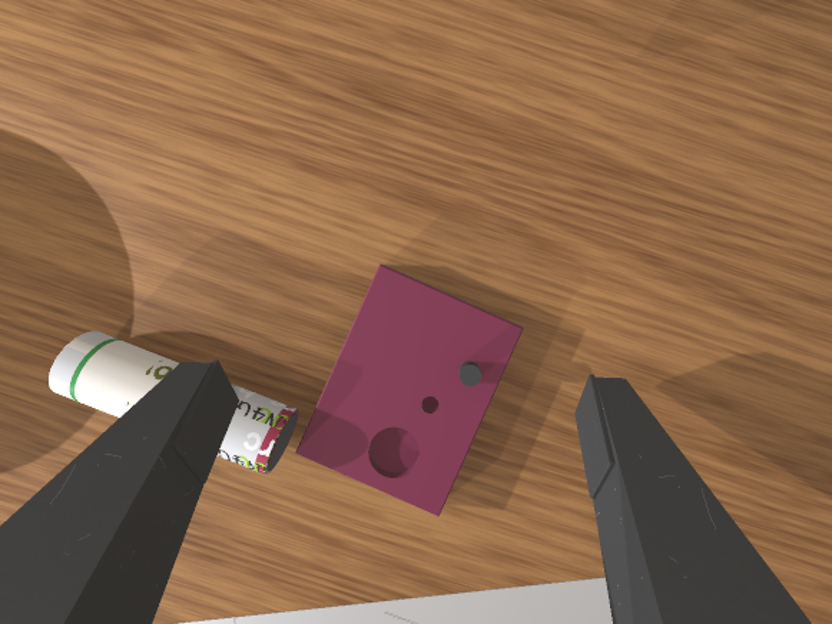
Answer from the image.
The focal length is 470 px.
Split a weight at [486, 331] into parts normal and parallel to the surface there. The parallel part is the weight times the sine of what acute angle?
0°.
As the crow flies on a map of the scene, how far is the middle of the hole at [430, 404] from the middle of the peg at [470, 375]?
17 mm.
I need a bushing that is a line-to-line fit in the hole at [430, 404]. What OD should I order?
6 mm.
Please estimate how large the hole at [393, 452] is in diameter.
16 mm.
